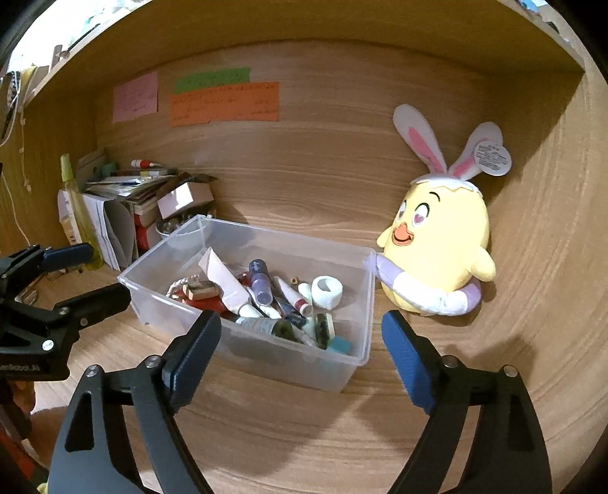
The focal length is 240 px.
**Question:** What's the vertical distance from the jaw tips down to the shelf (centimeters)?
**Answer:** Around 12.0 cm

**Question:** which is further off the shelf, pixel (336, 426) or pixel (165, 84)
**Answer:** Pixel (165, 84)

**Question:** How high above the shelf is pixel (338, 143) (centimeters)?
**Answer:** Around 18.2 cm

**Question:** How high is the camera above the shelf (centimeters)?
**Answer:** Around 22.1 cm

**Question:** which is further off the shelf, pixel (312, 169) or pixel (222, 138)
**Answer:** Pixel (222, 138)

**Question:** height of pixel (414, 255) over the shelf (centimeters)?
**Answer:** Around 9.5 cm

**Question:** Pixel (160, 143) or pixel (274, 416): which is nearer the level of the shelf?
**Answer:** Pixel (274, 416)

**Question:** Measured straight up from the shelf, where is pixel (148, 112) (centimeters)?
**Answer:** Around 25.3 cm

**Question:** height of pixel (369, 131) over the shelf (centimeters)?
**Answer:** Around 20.7 cm

